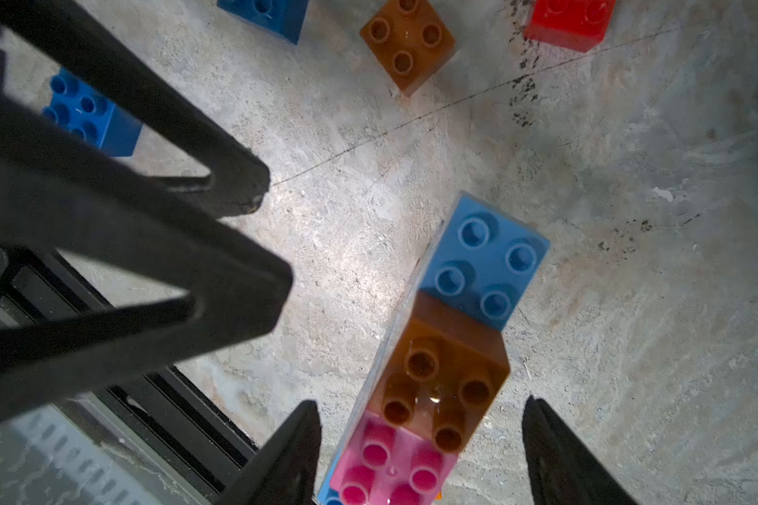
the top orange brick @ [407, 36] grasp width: 3.1cm
